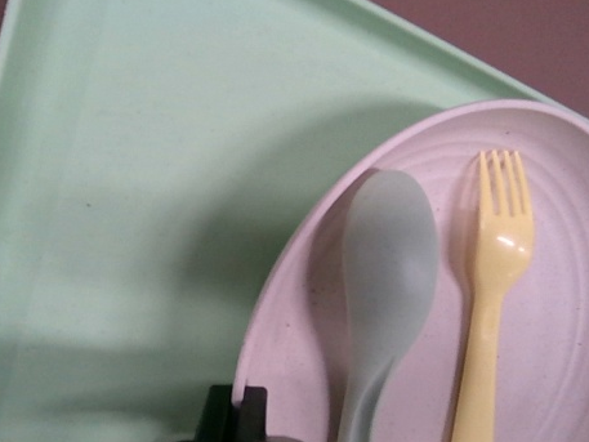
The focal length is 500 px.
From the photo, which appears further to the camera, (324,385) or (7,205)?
(324,385)

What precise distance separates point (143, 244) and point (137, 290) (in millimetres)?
16

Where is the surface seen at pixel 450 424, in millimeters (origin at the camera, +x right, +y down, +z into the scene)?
(64, 84, 205)

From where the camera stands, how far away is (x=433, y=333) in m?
0.196

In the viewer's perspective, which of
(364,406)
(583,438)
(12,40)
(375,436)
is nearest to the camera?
(12,40)

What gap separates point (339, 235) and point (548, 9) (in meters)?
0.151

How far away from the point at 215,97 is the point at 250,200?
0.037 m

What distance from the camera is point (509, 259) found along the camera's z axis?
0.619 ft

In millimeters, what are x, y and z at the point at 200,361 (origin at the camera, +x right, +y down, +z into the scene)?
(-34, 50, 175)

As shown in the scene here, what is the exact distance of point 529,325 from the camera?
21.2 centimetres

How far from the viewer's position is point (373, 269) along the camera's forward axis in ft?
0.516

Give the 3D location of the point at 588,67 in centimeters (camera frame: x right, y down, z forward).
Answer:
(13.7, -7.1, 24.3)

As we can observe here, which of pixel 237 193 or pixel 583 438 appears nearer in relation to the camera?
pixel 237 193

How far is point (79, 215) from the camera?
15.3 centimetres

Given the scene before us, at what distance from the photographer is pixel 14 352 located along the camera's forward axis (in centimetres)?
14.8

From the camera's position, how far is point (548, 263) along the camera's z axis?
0.209 m

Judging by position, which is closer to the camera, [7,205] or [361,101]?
[7,205]

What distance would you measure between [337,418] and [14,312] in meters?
0.114

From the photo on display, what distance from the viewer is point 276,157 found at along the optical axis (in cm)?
18.1

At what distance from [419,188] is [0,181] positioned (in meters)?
0.128

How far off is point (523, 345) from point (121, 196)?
0.566ft

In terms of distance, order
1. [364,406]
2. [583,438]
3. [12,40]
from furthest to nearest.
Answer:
1. [583,438]
2. [364,406]
3. [12,40]

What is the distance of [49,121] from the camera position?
0.147 meters
